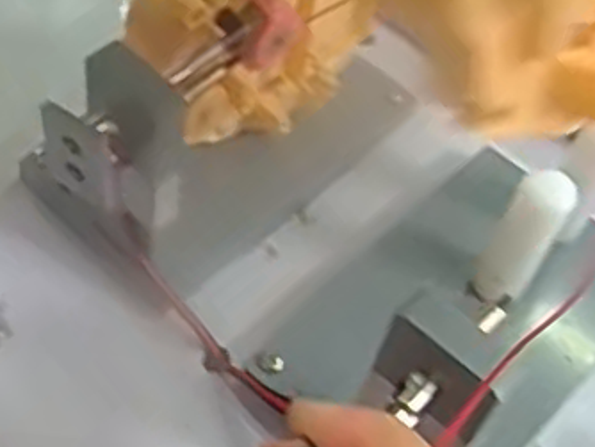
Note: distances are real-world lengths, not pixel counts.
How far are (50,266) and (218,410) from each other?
2.71 inches

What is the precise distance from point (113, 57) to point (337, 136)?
0.375ft

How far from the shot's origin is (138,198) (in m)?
0.275

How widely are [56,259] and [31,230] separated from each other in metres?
0.013

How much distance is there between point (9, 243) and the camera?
0.311 metres

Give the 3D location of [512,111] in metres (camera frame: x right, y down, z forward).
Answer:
(0.039, -0.021, 0.190)

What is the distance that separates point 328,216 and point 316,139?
28mm

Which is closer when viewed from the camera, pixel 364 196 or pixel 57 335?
pixel 57 335

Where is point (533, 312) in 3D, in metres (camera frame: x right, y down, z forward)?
(0.070, 0.026, 0.318)

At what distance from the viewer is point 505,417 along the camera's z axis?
302 millimetres

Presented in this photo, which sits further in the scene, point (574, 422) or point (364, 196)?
point (364, 196)

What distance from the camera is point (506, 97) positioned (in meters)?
0.184

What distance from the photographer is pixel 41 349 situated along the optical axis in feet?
0.970

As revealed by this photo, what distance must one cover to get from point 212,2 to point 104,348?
0.106 m

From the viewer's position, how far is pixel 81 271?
1.021 ft

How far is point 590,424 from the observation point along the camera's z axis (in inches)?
12.09

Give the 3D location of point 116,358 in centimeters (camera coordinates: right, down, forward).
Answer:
(-5.3, 3.9, 29.7)

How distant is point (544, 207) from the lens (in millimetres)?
282

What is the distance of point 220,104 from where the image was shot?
11.33 inches

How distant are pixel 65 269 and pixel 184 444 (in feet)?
0.216

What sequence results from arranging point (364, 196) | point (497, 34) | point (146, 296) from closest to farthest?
1. point (497, 34)
2. point (146, 296)
3. point (364, 196)

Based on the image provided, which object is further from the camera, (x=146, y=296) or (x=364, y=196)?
(x=364, y=196)

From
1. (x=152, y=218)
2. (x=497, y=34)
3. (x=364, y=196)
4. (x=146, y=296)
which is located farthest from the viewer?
(x=364, y=196)
